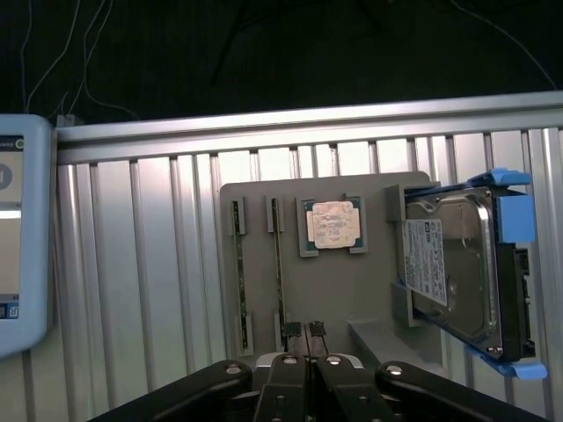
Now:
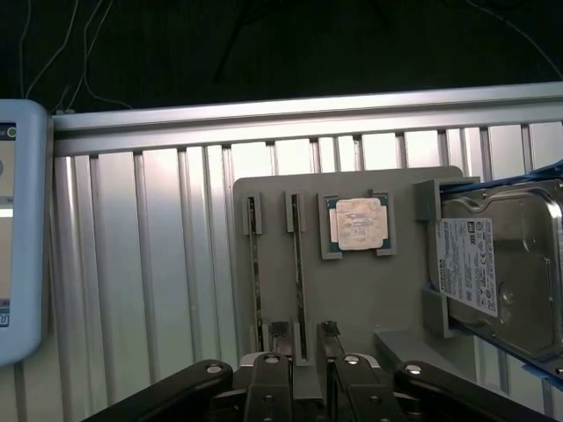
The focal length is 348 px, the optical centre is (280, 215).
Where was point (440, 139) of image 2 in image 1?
[409, 146]
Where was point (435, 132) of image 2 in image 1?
[404, 140]
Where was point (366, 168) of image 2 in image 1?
[341, 173]
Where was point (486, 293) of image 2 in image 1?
[439, 285]
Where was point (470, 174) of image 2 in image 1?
[436, 179]
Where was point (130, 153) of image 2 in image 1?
[127, 161]
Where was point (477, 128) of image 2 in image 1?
[443, 137]
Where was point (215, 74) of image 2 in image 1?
[212, 79]
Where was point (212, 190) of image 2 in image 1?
[201, 194]
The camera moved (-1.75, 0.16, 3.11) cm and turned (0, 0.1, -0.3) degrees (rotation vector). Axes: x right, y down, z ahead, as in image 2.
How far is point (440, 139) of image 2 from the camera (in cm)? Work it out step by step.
In image 1: (409, 146)
Lens distortion: small
Without the rotation = (409, 146) rotated by (0, -0.1, 0.3) degrees = (409, 147)
Parallax in x = 409 - 440 = -31 px
Pixels from centre = 409 - 280 = 129 px
Depth = (focal length * move right - pixels from centre * move ahead) / parallax = (348 * (-1.75) - 129 * 3.11) / (-31) = (-609 - 401.19) / (-31) = -1010.19 / (-31) = 32.6 cm
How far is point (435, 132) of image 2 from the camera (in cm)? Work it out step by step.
In image 1: (404, 140)
Lens distortion: small
Without the rotation = (404, 140) rotated by (0, -0.1, 0.3) degrees = (404, 141)
Parallax in x = 404 - 435 = -31 px
Pixels from centre = 404 - 280 = 124 px
Depth = (focal length * move right - pixels from centre * move ahead) / parallax = (348 * (-1.75) - 124 * 3.11) / (-31) = (-609 - 385.64) / (-31) = -994.64 / (-31) = 32.1 cm
